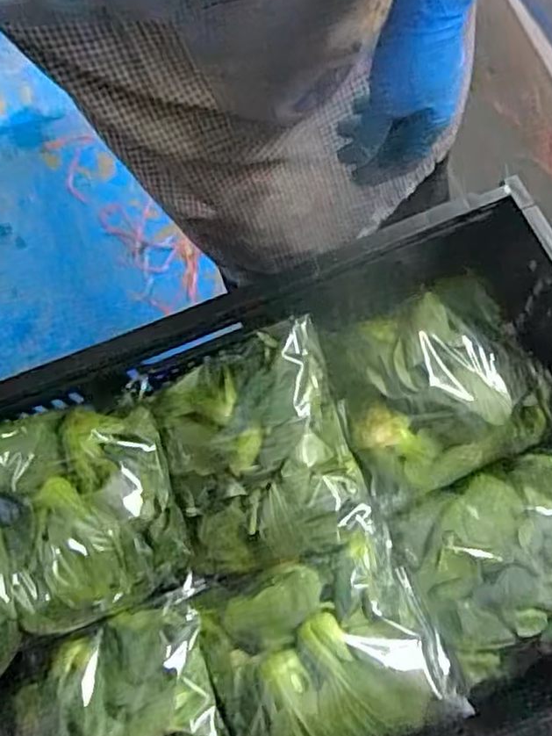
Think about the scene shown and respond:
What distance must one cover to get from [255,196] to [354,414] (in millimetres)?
212

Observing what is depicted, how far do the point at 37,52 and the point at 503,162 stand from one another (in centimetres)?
111.9

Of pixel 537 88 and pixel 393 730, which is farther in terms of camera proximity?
pixel 537 88

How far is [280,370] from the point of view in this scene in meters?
0.582

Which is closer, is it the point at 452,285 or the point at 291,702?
the point at 291,702

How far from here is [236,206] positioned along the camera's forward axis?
61.4 cm

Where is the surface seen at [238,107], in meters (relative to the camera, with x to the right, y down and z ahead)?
(-0.026, -0.190, 0.513)

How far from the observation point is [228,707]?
0.534 meters

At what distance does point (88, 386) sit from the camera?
598 millimetres

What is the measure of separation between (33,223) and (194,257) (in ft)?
1.091

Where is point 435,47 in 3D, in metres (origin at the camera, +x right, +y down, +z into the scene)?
(0.094, -0.187, 0.406)

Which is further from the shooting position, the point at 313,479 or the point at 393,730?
the point at 313,479

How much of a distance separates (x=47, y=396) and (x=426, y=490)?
0.338 meters

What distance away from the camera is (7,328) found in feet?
4.125

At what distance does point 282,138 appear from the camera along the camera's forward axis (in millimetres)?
571

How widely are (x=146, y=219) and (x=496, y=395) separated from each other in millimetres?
906

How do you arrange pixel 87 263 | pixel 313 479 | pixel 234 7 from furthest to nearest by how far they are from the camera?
pixel 87 263 > pixel 313 479 > pixel 234 7

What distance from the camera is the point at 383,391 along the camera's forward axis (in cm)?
61.1

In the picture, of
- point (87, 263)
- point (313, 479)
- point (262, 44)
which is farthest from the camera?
point (87, 263)

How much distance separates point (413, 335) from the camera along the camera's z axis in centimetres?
62.6

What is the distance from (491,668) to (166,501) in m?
0.289

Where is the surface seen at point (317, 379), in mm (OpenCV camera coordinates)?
(37, 11, 593)

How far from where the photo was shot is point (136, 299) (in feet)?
4.225
